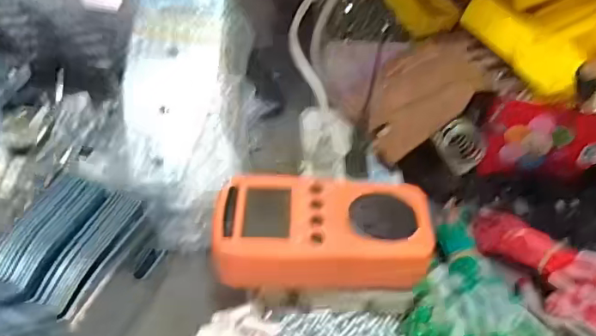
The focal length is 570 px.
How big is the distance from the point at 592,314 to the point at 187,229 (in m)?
0.257

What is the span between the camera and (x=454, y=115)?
1.337 ft

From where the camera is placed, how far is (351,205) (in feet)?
1.134

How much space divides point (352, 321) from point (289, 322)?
0.039 metres

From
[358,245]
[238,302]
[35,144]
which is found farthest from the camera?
[35,144]

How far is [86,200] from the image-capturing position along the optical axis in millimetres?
351

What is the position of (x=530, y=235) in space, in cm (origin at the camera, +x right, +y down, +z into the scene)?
(16.3, 4.8, 39.6)

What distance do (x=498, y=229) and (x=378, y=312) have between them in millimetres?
115

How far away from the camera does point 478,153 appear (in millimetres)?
393

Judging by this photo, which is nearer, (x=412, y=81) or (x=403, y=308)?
(x=403, y=308)

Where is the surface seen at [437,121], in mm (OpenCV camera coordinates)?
(101, -34, 411)

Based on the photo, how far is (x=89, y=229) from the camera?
0.335 meters

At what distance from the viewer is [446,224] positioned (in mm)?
393

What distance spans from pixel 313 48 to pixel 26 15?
0.264 metres

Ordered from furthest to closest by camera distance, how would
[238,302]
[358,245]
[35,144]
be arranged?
[35,144] > [238,302] > [358,245]

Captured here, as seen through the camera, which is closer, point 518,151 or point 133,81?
point 133,81

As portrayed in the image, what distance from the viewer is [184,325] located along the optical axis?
357 mm

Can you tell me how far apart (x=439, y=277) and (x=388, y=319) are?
0.041 m

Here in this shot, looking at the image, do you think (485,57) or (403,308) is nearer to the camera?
(403,308)

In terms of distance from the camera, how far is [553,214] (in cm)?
44.2

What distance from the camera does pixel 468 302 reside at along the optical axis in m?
0.325

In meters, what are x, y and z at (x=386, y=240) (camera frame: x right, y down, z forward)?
(0.051, 0.042, 0.330)
